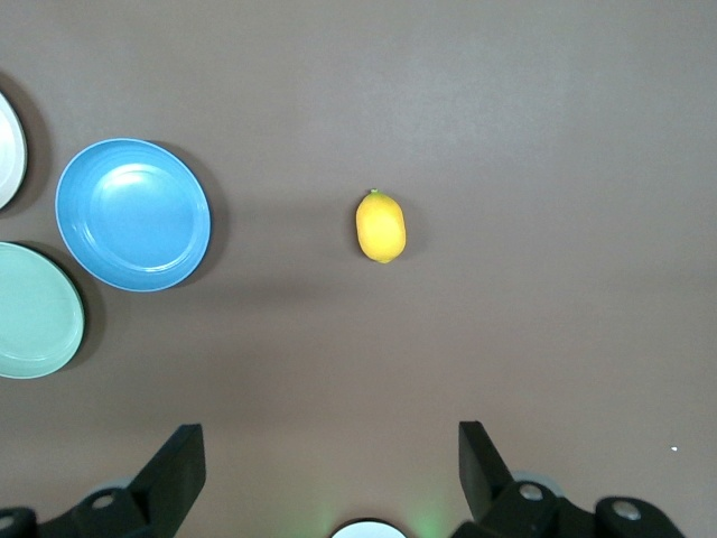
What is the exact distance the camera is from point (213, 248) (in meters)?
0.601

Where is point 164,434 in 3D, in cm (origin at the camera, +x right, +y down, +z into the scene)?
(-31.1, 25.8, 67.8)

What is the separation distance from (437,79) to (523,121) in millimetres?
123

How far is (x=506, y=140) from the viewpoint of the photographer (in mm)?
558

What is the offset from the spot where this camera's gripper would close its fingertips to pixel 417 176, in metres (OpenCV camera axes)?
(0.085, -0.184, 0.408)

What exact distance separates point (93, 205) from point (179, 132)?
0.156 meters

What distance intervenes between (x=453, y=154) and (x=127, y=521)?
21.29 inches

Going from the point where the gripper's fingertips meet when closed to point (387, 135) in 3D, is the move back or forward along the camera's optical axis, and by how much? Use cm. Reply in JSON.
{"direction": "forward", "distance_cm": 39.5}

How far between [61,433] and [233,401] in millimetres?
287

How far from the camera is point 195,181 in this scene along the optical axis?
22.15 inches

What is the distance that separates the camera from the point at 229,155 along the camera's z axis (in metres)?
0.568

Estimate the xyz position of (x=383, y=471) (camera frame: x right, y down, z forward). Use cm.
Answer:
(3.6, 32.1, 69.0)

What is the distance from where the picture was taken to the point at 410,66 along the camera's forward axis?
1.763ft

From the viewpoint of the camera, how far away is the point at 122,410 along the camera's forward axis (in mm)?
669

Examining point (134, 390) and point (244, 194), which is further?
point (134, 390)

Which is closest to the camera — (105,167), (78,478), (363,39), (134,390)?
(363,39)

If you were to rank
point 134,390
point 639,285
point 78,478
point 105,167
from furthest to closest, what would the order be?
point 78,478 → point 134,390 → point 639,285 → point 105,167

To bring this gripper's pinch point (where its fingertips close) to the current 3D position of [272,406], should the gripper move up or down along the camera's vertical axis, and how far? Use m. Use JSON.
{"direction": "down", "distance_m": 0.148}

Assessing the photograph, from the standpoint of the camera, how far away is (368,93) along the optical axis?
0.546m

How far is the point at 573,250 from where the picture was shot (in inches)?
23.41

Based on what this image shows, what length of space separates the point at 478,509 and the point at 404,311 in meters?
0.500

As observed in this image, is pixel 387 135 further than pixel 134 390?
No

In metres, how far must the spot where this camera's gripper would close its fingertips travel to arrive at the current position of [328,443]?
0.558

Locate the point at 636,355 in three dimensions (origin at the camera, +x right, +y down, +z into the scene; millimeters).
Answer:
(406, 125, 633)

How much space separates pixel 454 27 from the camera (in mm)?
525

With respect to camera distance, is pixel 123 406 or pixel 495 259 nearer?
pixel 495 259

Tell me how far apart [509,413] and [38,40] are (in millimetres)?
815
